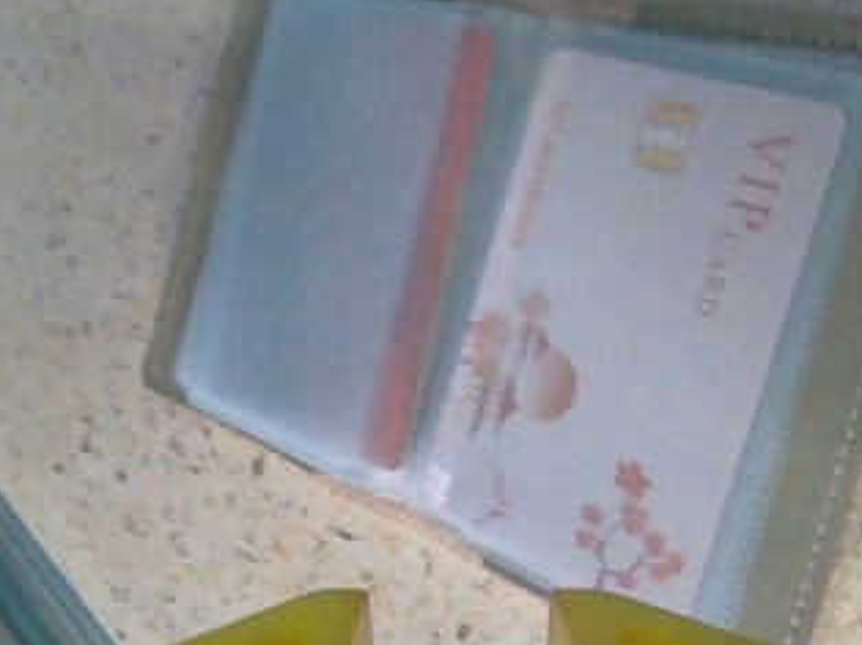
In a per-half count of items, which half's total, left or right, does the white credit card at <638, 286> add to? right
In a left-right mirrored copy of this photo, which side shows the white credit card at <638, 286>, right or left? left
